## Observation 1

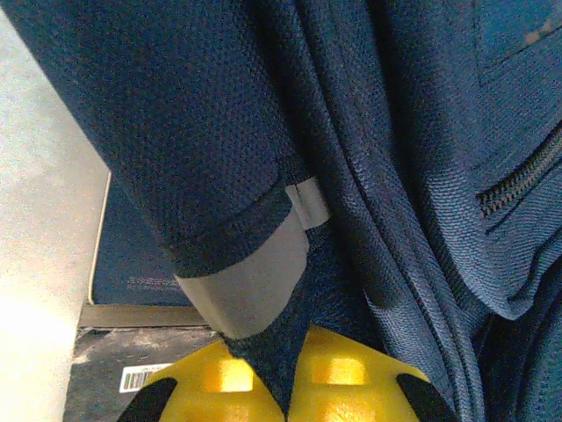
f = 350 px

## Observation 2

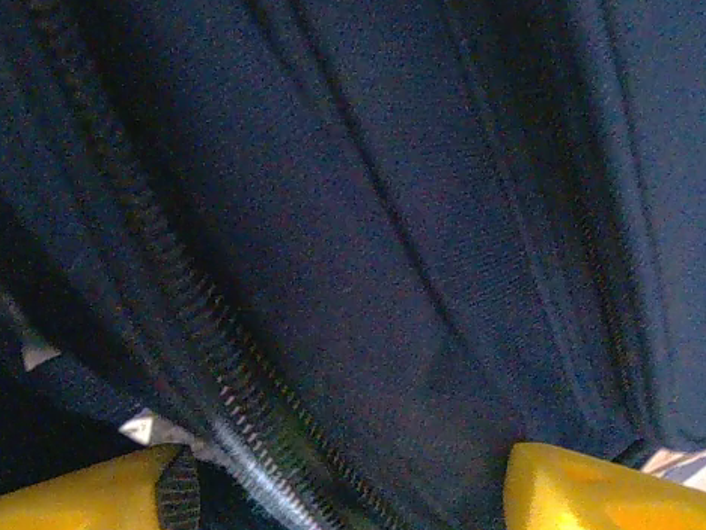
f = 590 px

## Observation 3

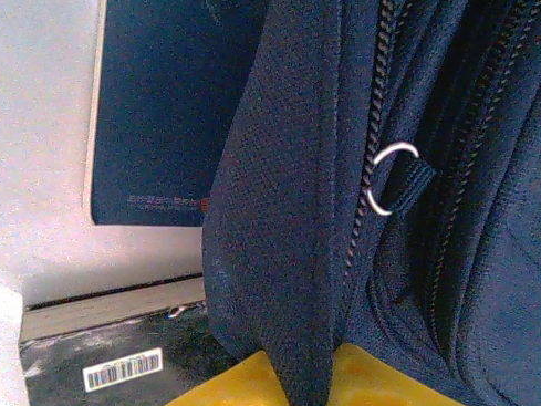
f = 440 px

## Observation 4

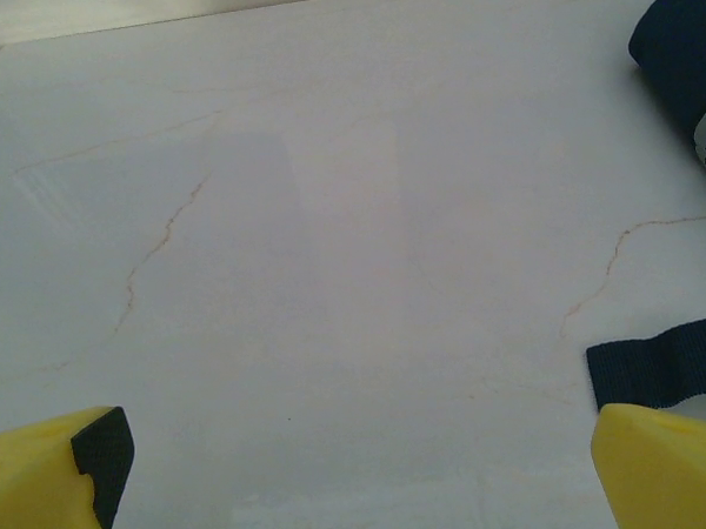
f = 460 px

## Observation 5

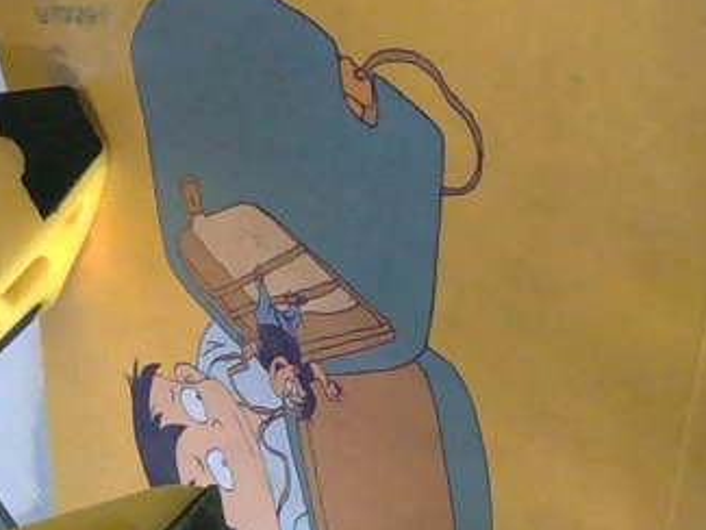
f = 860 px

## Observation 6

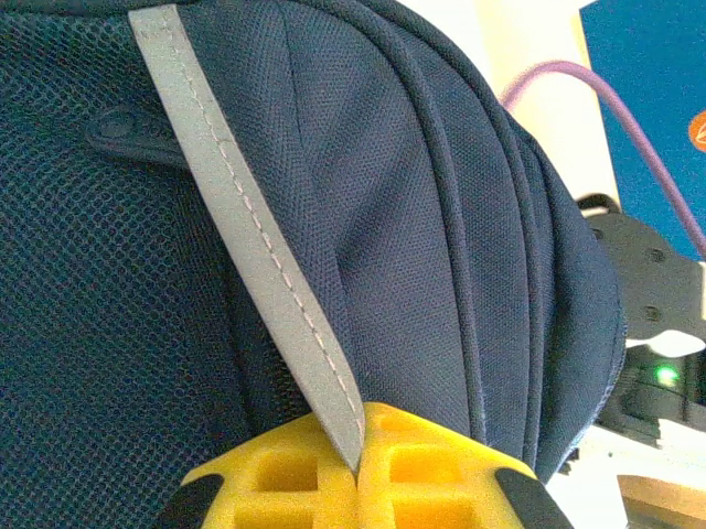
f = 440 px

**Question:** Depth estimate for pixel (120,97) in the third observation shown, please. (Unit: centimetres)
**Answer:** 13.0 centimeters.

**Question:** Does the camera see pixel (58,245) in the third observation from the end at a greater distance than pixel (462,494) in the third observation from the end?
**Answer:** Yes.

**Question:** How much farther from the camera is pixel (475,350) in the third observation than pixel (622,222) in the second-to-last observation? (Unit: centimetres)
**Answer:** 5.5 centimeters.

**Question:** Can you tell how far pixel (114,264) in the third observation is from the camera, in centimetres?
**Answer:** 15.3 centimeters.

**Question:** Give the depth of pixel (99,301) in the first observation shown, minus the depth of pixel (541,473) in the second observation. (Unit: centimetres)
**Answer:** 3.4 centimeters.

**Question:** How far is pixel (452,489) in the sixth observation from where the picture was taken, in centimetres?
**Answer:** 6.0 centimeters.

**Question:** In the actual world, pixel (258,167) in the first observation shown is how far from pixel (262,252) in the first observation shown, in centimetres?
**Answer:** 1.7 centimeters.

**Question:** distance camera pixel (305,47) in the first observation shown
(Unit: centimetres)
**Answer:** 7.4 centimeters.

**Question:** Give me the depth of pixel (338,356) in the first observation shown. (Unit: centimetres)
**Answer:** 7.2 centimeters.

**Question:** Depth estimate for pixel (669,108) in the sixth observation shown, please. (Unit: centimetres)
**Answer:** 61.8 centimeters.

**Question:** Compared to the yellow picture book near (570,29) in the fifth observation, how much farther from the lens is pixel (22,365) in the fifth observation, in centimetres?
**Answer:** 16.1 centimeters.

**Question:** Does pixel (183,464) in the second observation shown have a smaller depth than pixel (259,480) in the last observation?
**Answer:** No.

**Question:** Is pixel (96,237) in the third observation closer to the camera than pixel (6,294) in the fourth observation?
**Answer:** Yes.

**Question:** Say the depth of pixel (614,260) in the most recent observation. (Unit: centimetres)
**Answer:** 18.2 centimeters.

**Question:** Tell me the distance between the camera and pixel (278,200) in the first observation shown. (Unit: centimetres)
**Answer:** 7.3 centimeters.

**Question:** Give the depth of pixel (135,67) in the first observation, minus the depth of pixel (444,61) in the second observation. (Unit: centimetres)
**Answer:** -2.8 centimeters.

